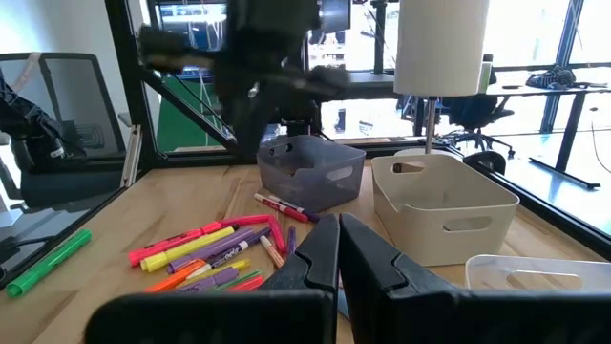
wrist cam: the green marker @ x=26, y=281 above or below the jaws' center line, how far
down by 18.3 cm
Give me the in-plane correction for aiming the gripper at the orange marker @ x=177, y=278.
left by 16.4 cm; down by 18.1 cm
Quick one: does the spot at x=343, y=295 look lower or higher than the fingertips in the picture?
lower
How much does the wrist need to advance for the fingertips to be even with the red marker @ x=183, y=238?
around 26.7 cm
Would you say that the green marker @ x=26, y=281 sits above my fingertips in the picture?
no
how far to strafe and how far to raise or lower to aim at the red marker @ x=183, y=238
left by 18.5 cm; down by 17.7 cm
